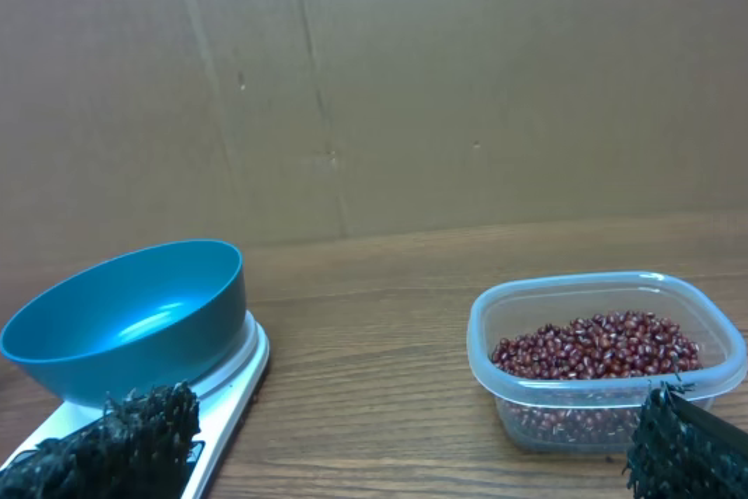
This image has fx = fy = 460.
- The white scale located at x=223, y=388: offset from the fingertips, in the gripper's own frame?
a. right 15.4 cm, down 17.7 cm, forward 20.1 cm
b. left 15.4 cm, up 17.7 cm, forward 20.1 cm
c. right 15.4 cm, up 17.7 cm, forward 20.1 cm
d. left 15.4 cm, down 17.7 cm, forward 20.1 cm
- d. left 15.4 cm, down 17.7 cm, forward 20.1 cm
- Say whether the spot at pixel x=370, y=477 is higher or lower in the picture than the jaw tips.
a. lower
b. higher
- a. lower
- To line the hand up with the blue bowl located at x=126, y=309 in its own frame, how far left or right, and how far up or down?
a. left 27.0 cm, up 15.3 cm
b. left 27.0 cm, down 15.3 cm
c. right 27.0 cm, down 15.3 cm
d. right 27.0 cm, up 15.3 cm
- b. left 27.0 cm, down 15.3 cm
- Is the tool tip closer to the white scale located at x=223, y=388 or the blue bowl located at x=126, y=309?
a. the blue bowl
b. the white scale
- b. the white scale
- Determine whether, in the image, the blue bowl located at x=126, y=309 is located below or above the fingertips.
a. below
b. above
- b. above
